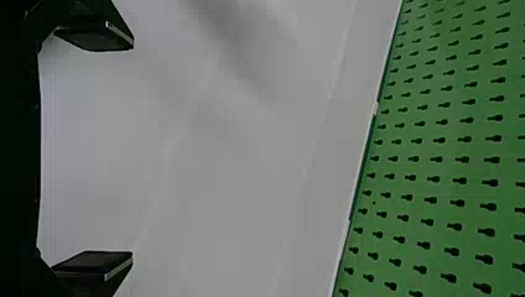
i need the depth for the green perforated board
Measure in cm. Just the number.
58.8
